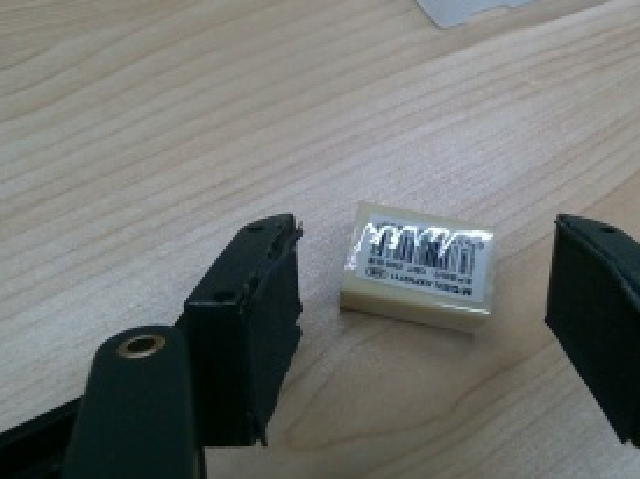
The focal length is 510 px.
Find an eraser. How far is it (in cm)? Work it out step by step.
Location: (417, 263)
Opposite edges: (347, 254), (491, 281)
Span in the image = √((491 − 347)² + (281 − 254)²) = 147 px
Physical span ≈ 3.2 cm
Depth = focal length × physical span / span in the image = 510 × 3.2 / 147 = 11.1 cm
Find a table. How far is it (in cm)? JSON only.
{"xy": [57, 94], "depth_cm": 13.8}
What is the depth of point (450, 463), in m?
0.10
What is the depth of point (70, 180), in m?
0.12
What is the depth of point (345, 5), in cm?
16.6
